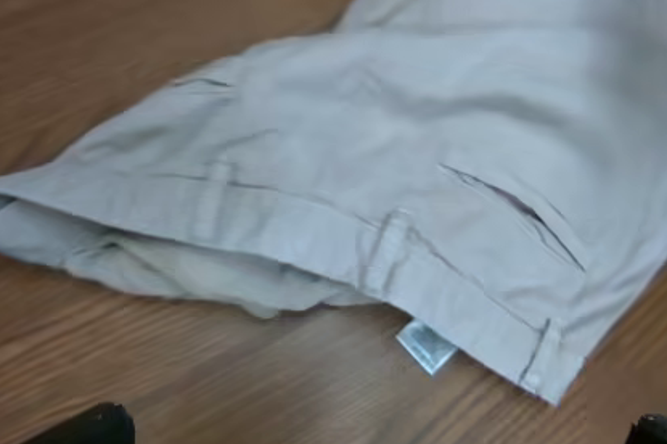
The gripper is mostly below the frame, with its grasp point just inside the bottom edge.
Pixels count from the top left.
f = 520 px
The camera is separated from the beige cloth at pixel (447,160) by 38.0 centimeters.
In this image, the beige cloth at pixel (447,160) sits on the gripper's right.
